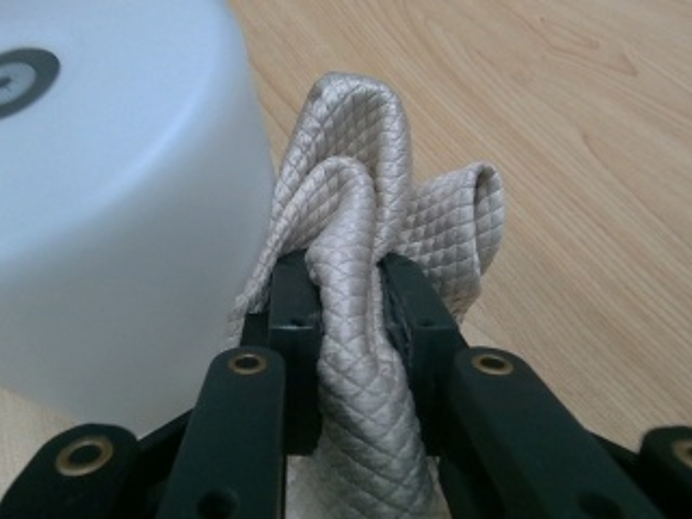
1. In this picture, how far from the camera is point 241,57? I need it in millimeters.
85
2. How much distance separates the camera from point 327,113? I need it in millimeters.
95
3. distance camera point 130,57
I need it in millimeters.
78
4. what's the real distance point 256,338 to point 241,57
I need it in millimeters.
51
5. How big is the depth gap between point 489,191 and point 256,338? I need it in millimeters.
23
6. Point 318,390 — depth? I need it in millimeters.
77
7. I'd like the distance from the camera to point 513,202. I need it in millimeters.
204
